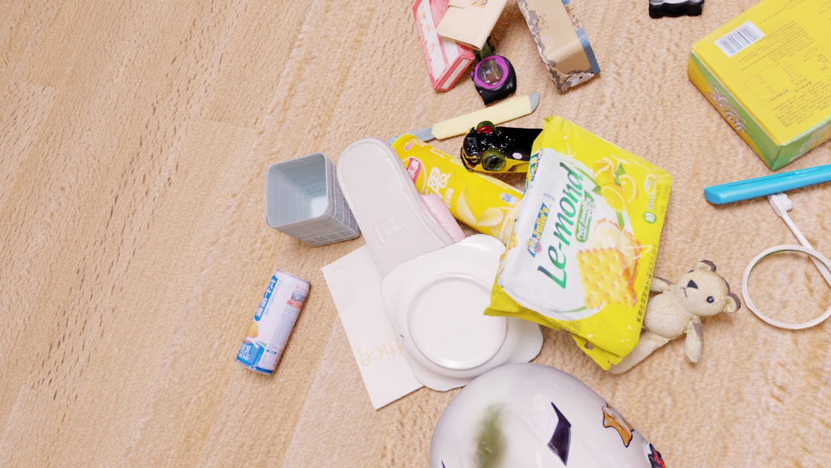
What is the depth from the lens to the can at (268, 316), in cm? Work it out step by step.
Edges: (293, 275), (251, 370)
Physical size parallel to the image plane ~ 13.9 cm
Size in the image = sqrt((293 - 251)**2 + (370 - 275)**2) = 104 px
Focal length ~ 600 px
Distance = focal length * physical size / size in the image = 600 * 13.9 / 104 = 80.2 cm
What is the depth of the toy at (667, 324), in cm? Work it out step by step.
Edges: (709, 260), (618, 374)
Physical size parallel to the image plane ~ 15.3 cm
Size in the image = sqrt((709 - 618)**2 + (374 - 260)**2) = 146 px
Distance = focal length * physical size / size in the image = 600 * 15.3 / 146 = 62.9 cm
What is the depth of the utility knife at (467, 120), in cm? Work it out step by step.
Edges: (417, 137), (540, 98)
Physical size parallel to the image plane ~ 17.5 cm
Size in the image = sqrt((540 - 417)**2 + (137 - 98)**2) = 129 px
Distance = focal length * physical size / size in the image = 600 * 17.5 / 129 = 81.4 cm
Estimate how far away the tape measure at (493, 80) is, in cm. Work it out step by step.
Edges: (486, 57), (505, 98)
Physical size parallel to the image plane ~ 6.0 cm
Size in the image = sqrt((505 - 486)**2 + (98 - 57)**2) = 45 px
Distance = focal length * physical size / size in the image = 600 * 6.0 / 45 = 80.0 cm
